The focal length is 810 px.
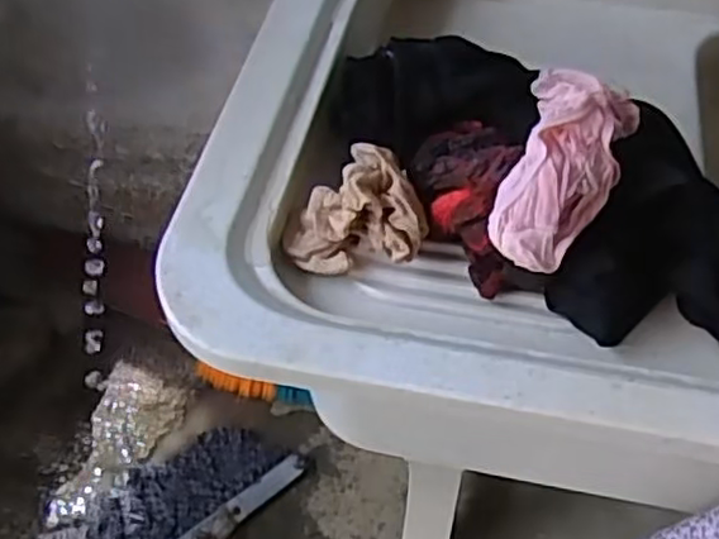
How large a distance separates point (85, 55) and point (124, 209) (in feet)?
1.060

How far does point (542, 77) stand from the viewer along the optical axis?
1.877ft

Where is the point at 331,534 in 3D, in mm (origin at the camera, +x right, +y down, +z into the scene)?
(-42, 398, 1217)

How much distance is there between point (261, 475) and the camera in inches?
49.42

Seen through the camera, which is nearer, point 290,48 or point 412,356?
point 412,356

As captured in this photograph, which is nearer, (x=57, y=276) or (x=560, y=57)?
(x=560, y=57)

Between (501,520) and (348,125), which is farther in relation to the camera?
(501,520)

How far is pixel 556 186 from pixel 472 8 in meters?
0.402

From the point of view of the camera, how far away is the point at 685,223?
494mm

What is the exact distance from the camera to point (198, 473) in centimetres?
126.8

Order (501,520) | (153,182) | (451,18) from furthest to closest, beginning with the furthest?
(153,182)
(501,520)
(451,18)

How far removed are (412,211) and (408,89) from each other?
98mm

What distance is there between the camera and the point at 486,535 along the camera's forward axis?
1.191 metres

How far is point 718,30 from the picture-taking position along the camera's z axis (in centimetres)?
77.1

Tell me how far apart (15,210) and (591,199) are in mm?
1165

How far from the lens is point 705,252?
49.5 centimetres

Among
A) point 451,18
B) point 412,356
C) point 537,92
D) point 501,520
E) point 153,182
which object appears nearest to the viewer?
point 412,356

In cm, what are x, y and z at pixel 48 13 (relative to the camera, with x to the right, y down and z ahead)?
(-40.3, -33.3, 107.5)

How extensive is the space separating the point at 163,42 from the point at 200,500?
0.668 m

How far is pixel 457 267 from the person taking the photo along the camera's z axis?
1.839 ft

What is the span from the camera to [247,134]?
1.937 ft

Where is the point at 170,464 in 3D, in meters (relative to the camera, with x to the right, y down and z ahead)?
(-0.297, 0.307, 1.286)

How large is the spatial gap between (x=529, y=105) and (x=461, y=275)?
12.9 centimetres
